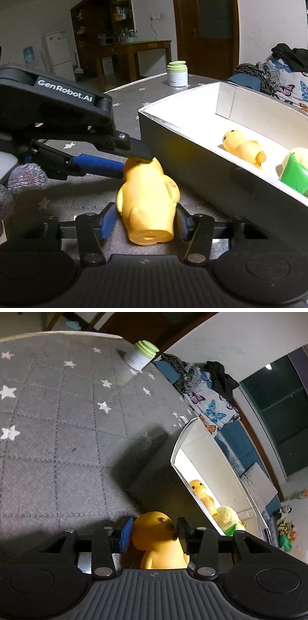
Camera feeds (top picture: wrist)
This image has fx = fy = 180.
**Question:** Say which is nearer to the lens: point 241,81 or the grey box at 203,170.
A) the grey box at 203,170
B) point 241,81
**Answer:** A) the grey box at 203,170

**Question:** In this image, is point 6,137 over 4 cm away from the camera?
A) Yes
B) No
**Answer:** A) Yes

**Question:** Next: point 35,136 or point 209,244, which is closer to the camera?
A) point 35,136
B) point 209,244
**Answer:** B) point 209,244

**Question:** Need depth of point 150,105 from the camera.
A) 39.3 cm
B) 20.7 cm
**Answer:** B) 20.7 cm

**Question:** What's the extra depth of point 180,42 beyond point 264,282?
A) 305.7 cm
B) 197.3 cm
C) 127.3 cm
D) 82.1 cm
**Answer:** B) 197.3 cm

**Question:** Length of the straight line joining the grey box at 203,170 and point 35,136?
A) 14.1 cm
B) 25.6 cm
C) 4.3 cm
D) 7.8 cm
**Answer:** A) 14.1 cm

